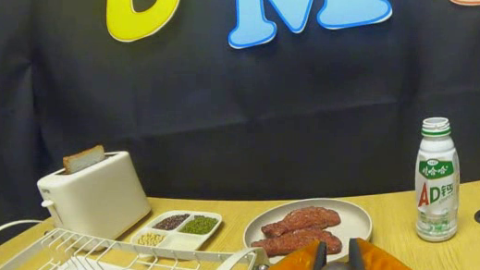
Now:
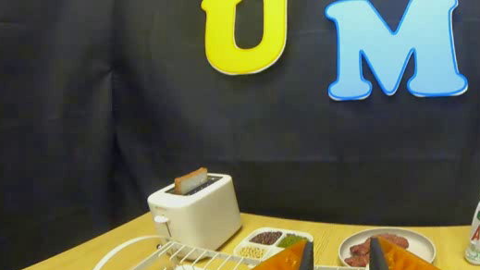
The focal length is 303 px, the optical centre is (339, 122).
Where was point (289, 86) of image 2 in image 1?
[188, 43]
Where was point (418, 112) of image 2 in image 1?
[337, 51]
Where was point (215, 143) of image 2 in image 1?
[120, 120]
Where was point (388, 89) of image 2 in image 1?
[296, 26]
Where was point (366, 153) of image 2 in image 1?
[278, 109]
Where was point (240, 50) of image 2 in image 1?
[137, 13]
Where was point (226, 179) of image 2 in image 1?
[121, 156]
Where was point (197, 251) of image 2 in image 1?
[91, 240]
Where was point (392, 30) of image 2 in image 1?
out of view
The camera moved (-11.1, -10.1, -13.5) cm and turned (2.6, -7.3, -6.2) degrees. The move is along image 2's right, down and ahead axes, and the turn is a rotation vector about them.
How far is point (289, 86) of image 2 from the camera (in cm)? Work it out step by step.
Match in image 1: (188, 43)
Lens distortion: too large to triangulate
Depth by eye ≈ 77.5 cm
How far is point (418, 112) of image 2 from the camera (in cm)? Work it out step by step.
Match in image 1: (337, 51)
Lens distortion: too large to triangulate
Depth by eye ≈ 71.4 cm
